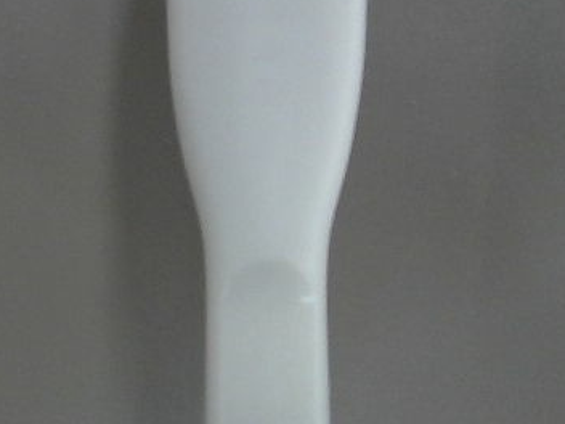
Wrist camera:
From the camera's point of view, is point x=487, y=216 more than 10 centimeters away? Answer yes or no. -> Yes
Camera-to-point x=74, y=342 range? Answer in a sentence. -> From the lens, point x=74, y=342 is about 28.0 centimeters away.
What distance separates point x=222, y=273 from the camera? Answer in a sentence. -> The distance between the lens and point x=222, y=273 is 17.0 centimeters.
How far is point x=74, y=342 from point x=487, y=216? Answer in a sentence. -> Point x=487, y=216 lies at a distance from point x=74, y=342 of about 16.0 centimeters.
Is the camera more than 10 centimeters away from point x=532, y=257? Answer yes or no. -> Yes
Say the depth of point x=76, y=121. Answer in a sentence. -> In this image, the depth of point x=76, y=121 is roughly 26.9 centimeters.
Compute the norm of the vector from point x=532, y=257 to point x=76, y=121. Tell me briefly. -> Straight-line distance, point x=532, y=257 to point x=76, y=121: 17.3 centimeters.
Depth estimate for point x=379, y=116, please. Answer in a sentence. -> The depth of point x=379, y=116 is 27.1 centimeters.
